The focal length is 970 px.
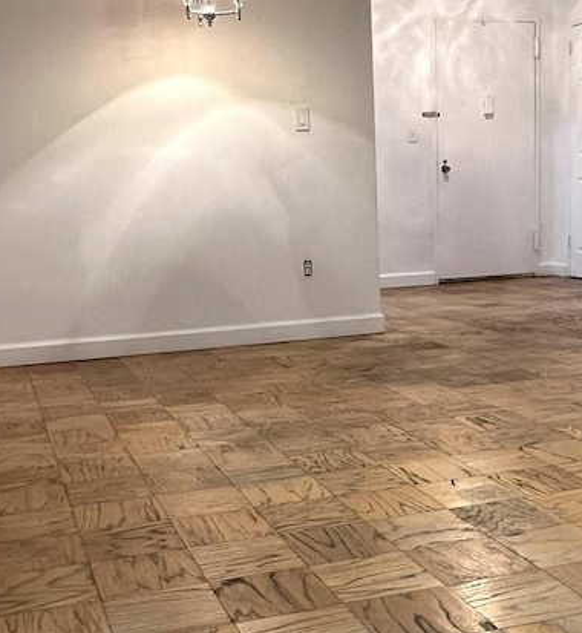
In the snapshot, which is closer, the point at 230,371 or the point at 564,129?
the point at 230,371

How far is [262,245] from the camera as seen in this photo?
4.96m

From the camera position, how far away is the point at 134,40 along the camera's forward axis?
468 cm

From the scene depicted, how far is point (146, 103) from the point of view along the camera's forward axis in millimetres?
4724

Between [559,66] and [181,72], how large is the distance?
4064 mm

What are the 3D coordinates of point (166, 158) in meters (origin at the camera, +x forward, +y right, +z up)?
(4.79, -0.60, 0.76)

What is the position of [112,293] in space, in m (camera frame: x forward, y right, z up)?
(4.78, -0.87, 0.11)

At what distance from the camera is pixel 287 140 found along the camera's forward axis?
4.92 m

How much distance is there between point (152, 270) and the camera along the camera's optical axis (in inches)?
190

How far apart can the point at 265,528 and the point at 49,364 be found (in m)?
2.67

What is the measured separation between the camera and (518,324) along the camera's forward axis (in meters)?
5.24

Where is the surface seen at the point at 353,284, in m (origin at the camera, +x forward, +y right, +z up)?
(5.12, 0.33, 0.17)

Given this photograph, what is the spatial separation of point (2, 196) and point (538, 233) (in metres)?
4.68

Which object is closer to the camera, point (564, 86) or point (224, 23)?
point (224, 23)

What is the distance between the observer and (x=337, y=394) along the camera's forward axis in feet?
12.0

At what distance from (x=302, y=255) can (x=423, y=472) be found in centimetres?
255

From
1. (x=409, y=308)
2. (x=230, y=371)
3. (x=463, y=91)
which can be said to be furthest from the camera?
(x=463, y=91)

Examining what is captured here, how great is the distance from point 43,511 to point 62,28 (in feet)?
9.36

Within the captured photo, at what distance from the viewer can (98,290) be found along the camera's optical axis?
4.77 meters

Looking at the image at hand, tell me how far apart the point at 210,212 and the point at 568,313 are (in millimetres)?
2198

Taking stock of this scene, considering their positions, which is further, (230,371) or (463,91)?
(463,91)

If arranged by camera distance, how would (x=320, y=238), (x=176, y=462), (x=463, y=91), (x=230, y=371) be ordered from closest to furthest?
(x=176, y=462), (x=230, y=371), (x=320, y=238), (x=463, y=91)

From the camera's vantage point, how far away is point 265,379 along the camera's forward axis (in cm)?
403
